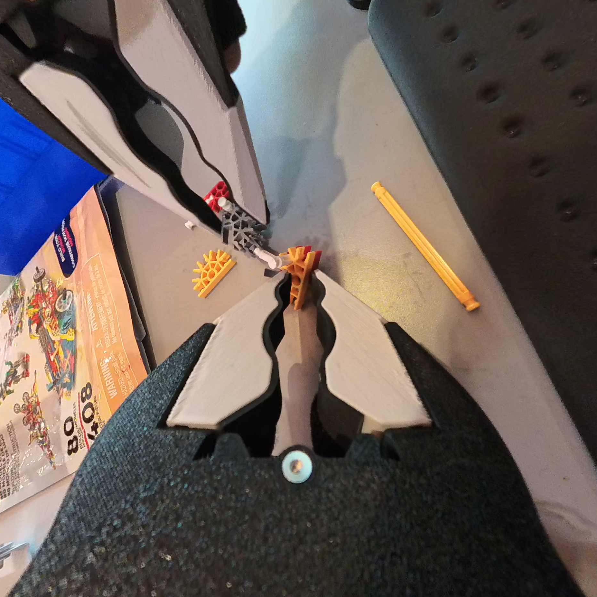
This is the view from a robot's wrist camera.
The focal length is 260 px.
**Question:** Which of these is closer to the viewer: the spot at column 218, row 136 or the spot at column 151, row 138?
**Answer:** The spot at column 218, row 136 is nearer.

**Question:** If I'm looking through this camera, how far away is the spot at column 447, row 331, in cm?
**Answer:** Looks like 12.7 cm.

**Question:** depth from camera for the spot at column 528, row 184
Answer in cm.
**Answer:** Around 10.7 cm.

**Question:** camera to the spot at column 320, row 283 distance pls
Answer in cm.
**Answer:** That's 12.1 cm.

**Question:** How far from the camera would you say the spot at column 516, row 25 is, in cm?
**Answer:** Estimated at 11.9 cm.

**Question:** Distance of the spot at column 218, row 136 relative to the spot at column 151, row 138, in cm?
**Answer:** Looks like 4.8 cm.

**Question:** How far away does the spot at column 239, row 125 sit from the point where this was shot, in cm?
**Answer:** It's roughly 11.5 cm from the lens.

